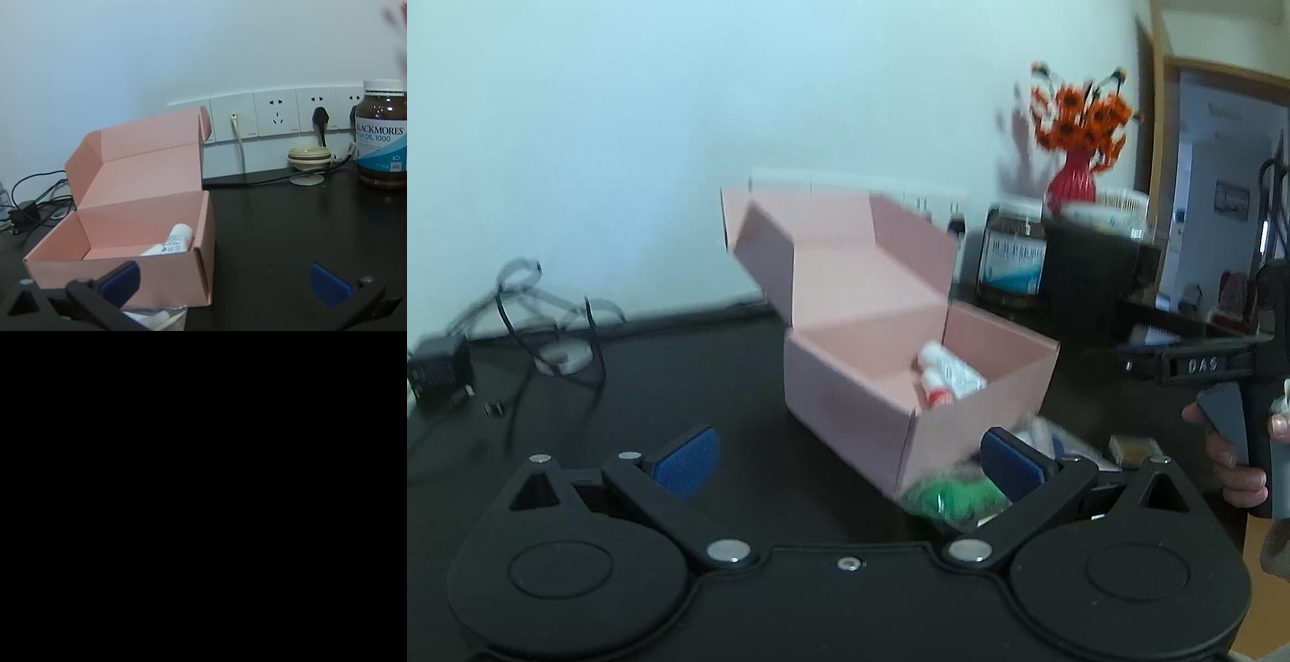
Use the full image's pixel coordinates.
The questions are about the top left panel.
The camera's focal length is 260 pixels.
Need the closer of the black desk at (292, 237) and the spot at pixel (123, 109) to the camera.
black desk at (292, 237)

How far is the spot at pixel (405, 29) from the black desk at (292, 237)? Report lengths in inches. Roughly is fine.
22

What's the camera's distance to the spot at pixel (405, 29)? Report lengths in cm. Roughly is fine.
41

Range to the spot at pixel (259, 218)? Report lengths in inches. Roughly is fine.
13

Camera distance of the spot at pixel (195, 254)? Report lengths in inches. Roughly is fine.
7

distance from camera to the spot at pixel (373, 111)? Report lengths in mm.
315

